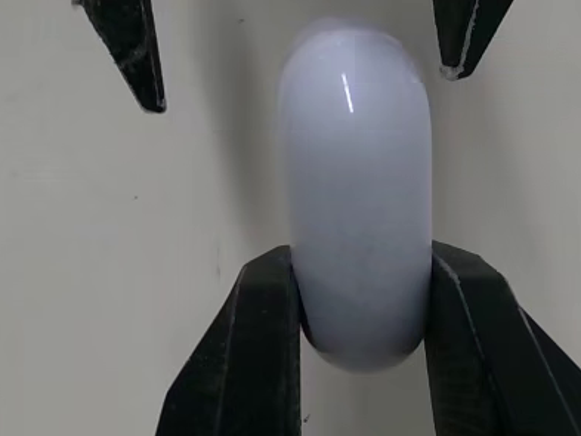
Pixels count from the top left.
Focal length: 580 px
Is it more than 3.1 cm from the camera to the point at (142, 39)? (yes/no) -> Yes
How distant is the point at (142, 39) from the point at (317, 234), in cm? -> ~3.5 cm
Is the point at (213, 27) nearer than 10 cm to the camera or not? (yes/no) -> No
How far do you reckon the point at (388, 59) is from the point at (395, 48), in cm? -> ~0.4 cm
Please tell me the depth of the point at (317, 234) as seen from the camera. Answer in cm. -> ~7.8 cm
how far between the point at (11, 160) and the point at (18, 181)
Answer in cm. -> ~0.7 cm
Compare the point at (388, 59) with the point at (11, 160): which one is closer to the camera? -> The point at (388, 59)
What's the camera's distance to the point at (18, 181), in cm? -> ~16.4 cm
